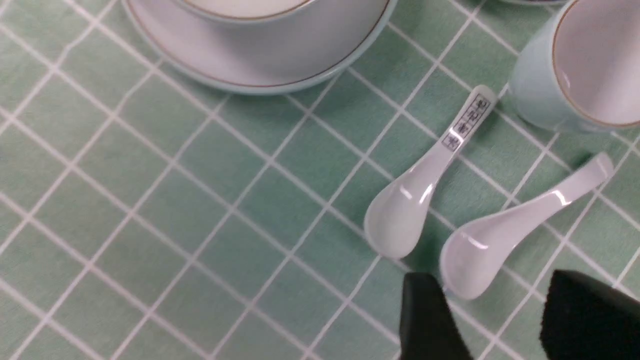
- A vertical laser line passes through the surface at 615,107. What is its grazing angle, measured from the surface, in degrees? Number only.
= 39
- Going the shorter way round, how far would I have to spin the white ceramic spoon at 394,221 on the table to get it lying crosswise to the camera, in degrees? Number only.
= 48
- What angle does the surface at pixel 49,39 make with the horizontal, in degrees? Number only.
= 0
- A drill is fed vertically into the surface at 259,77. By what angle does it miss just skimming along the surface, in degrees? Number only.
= 75
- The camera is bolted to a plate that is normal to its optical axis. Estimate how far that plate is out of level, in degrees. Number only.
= 5
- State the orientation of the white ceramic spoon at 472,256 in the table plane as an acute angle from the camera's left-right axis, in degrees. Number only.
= 40
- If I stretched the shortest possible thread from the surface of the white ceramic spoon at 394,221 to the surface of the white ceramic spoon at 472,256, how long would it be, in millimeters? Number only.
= 15
